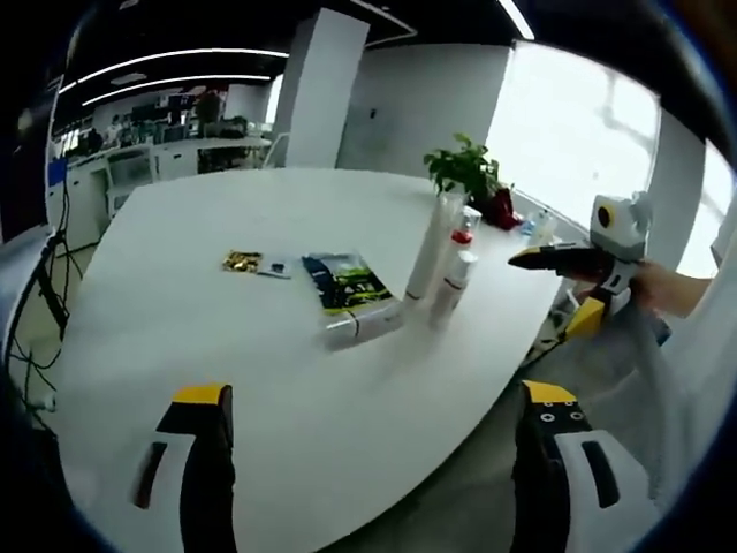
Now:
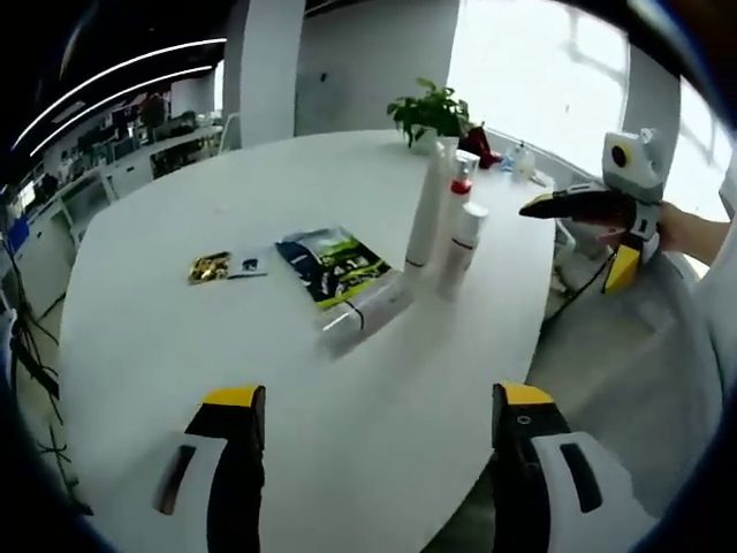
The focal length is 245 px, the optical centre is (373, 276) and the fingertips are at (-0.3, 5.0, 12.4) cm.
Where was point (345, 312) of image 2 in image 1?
[346, 319]
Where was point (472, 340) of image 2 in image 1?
[450, 364]
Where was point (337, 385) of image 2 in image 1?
[327, 372]
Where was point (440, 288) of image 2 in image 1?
[429, 319]
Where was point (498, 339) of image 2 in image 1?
[472, 368]
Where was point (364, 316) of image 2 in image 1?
[360, 325]
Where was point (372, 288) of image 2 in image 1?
[373, 308]
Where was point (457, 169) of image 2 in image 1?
[460, 222]
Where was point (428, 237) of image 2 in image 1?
[427, 276]
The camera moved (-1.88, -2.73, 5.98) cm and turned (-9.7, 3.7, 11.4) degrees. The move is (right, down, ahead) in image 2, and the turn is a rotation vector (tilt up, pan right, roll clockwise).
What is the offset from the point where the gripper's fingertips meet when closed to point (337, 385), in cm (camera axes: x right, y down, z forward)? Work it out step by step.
Same point in image 1: (327, 372)
Lens distortion: small
Without the rotation = (327, 372) rotated by (9.7, -3.7, -11.4) degrees = (329, 336)
Parallax in y = 336 − 385 = -49 px
Pixels from centre = 336 − 276 = 60 px
Depth = (focal length × move down − pixels from centre × move ahead) ÷ parallax = (245 × (-2.73) − 60 × 5.98) ÷ (-49) = (-668.85 − 358.8) ÷ (-49) = -1027.65 ÷ (-49) = 21.0 cm
Right of the camera ≈ -3.3 cm
Down from the camera ≈ 10.1 cm
Offset = (right, down, depth) − fingertips = (-3.3, 10.1, 21.0) − (-0.3, 5.0, 12.4) = (-3.0, 5.1, 8.6) cm
Between the fingers? no
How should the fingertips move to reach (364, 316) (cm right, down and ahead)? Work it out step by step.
Same point in image 1: (360, 325)
Lens distortion: small
Without the rotation = (360, 325) rotated by (9.7, -3.7, -11.4) degrees = (350, 286)
Parallax in y = 286 − 316 = -30 px
Pixels from centre = 286 − 276 = 10 px
Depth = (focal length × move down − pixels from centre × move ahead) ÷ parallax = (245 × (-2.73) − 10 × 5.98) ÷ (-30) = (-668.85 − 59.8) ÷ (-30) = -728.65 ÷ (-30) = 24.3 cm
Right of the camera = (x − centre x) × depth ÷ focal length = (364 − 373) × 24.3 ÷ 245 = -0.9 cm
Down from the camera = (y − centre y) × depth ÷ focal length = (316 − 276) × 24.3 ÷ 245 = 4.0 cm
Offset = (right, down, depth) − fingertips = (-0.9, 4.0, 24.3) − (-0.3, 5.0, 12.4) = (-0.6, -1.0, 11.9) cm
Between the fingers? no
